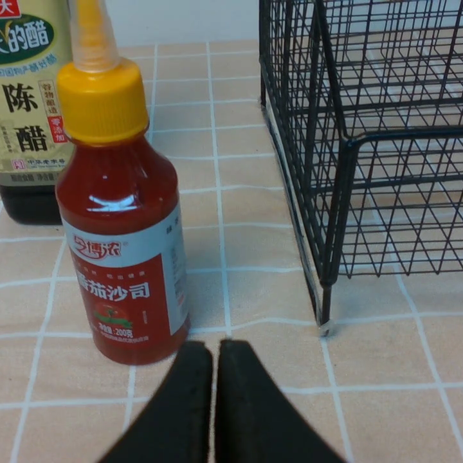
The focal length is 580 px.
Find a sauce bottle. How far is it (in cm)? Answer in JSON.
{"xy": [118, 197], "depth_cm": 22.1}
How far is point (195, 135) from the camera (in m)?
0.443
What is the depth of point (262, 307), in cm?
30.9
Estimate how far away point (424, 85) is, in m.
0.474
